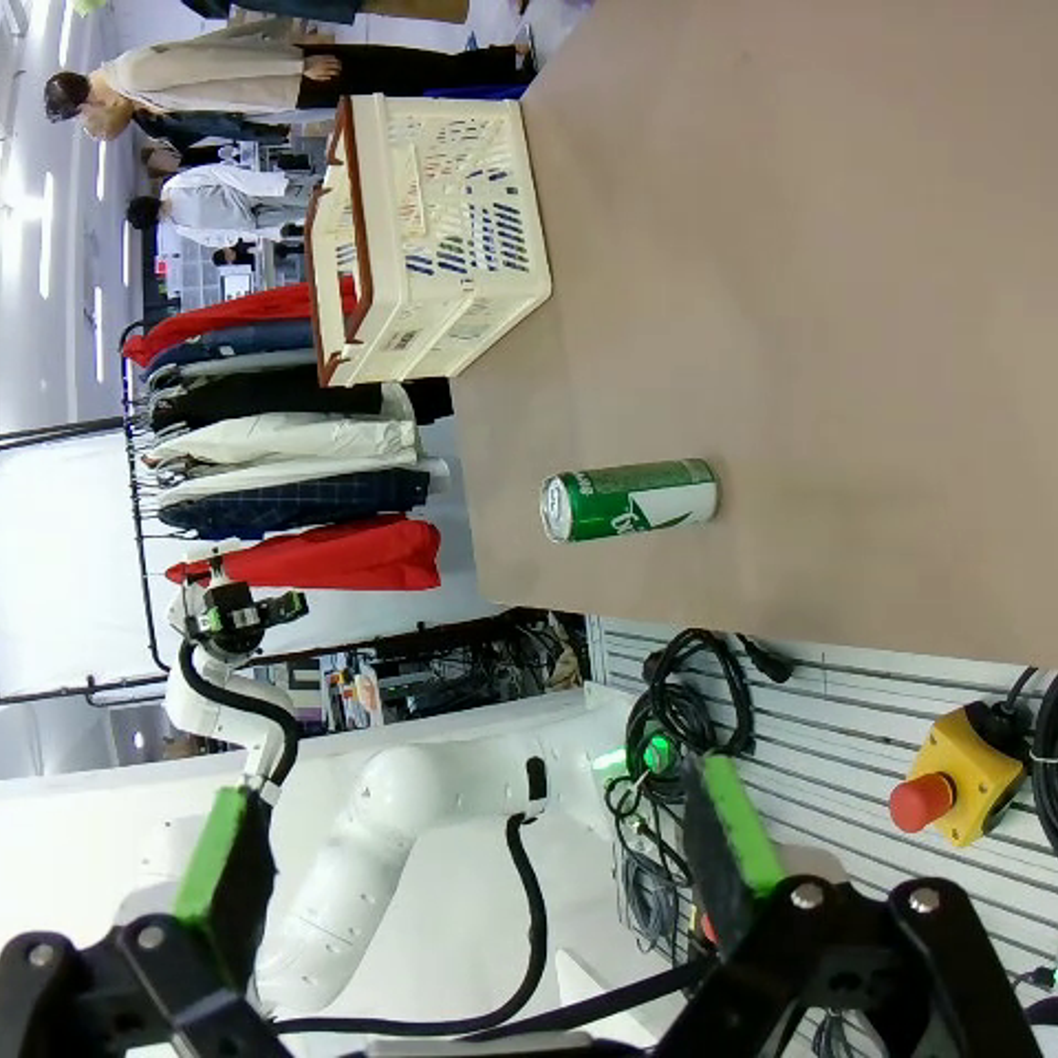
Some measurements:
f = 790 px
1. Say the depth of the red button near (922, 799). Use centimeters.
47.5 centimeters
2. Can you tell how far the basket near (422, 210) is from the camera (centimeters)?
77.3 centimeters
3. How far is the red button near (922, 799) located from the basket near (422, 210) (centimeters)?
71.2 centimeters
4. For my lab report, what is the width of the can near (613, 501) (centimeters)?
5.0 centimeters
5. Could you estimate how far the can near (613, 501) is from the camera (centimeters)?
56.6 centimeters
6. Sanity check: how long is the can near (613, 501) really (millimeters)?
139 millimeters
